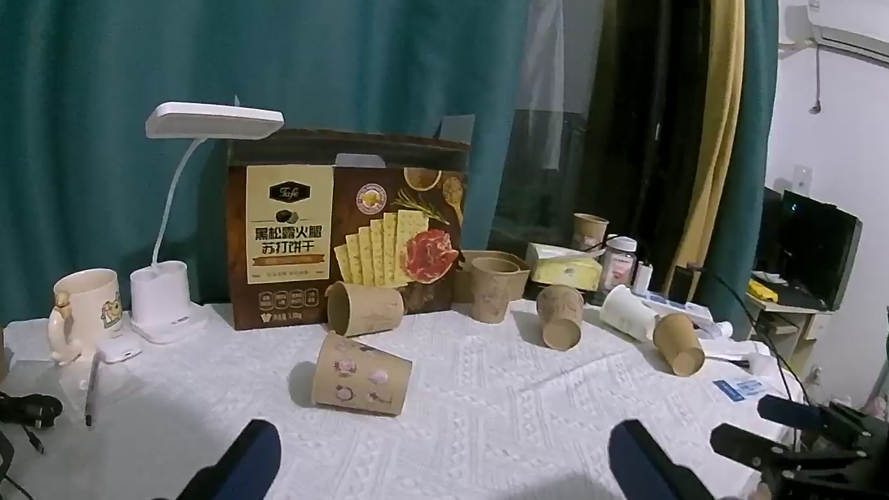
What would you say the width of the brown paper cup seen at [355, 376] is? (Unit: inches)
About 3.3 inches
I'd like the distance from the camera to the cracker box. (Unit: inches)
About 18.7 inches
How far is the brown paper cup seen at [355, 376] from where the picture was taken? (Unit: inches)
About 13.7 inches
